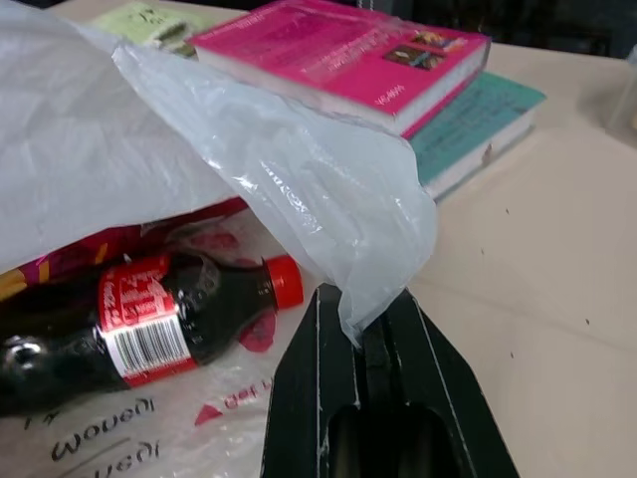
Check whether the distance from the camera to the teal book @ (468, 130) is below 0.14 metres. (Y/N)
N
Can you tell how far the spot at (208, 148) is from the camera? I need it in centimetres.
About 8.8 centimetres from the camera.
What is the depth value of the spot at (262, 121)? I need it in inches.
3.5 inches from the camera.
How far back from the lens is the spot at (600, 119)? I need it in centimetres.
35.3 centimetres or so.
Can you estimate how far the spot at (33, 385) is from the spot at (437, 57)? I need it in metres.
That's roughly 0.337 metres.
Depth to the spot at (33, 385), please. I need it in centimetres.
The depth is 16.3 centimetres.
